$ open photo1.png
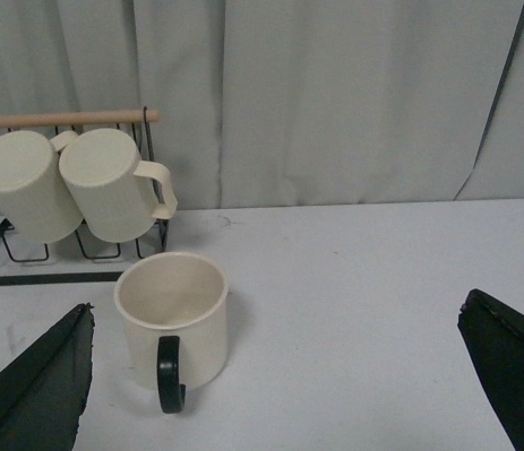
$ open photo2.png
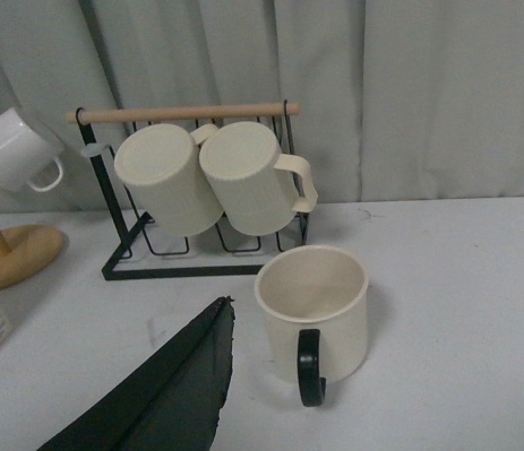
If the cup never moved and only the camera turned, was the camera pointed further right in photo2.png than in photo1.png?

No.

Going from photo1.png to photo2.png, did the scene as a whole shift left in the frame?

No.

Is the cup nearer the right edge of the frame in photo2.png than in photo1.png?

Yes.

